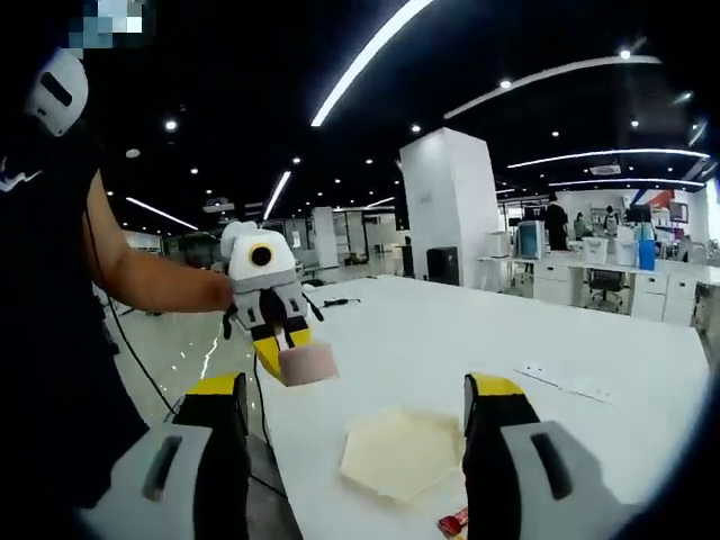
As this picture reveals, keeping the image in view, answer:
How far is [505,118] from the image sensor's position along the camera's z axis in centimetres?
239.4

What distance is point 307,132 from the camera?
2948 mm

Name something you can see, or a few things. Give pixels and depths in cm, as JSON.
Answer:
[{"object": "cream hexagonal container", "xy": [402, 452], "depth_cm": 31.2}]

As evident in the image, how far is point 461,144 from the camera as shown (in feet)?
8.951

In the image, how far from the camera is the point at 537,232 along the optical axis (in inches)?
71.73

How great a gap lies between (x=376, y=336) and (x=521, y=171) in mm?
5921

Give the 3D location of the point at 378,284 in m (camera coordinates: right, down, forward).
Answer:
(0.164, 0.088, 1.777)

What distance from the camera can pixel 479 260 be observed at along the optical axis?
2594mm

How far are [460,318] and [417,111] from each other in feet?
9.454

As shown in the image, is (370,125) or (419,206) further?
(419,206)

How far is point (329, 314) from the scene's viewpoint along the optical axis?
45.75 inches

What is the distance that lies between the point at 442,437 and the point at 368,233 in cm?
547.5

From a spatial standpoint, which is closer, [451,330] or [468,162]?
[451,330]

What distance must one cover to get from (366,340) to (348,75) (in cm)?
201.2

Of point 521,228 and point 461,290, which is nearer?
point 461,290

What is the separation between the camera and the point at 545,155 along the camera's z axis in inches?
126.71

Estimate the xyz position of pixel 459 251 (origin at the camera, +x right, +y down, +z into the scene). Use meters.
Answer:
(1.313, -0.267, 2.827)

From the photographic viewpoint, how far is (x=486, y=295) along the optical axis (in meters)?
1.125
